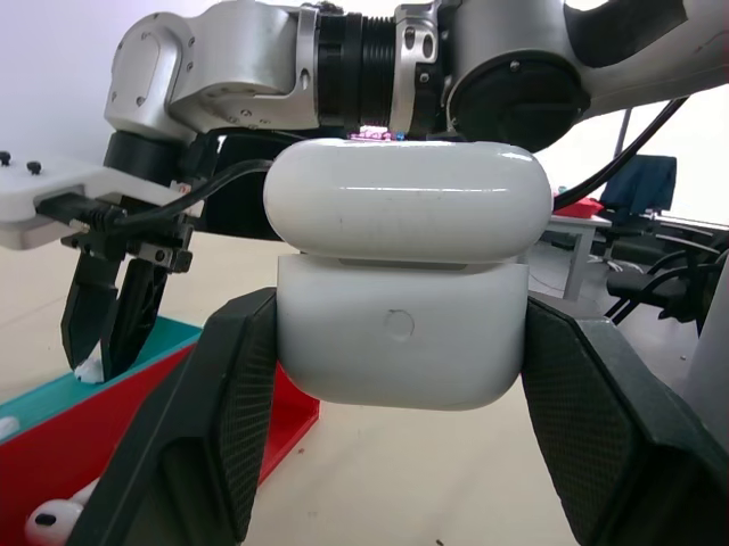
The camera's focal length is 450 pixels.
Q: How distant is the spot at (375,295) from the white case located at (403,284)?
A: About 0.6 cm, straight-line.
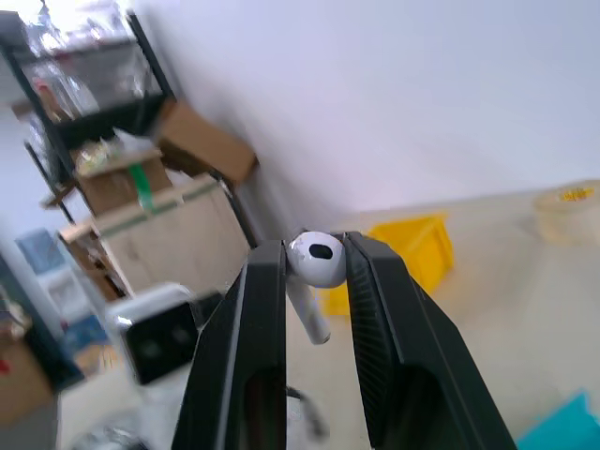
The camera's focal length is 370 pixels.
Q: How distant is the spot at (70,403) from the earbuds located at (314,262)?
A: About 79.7 cm, straight-line.
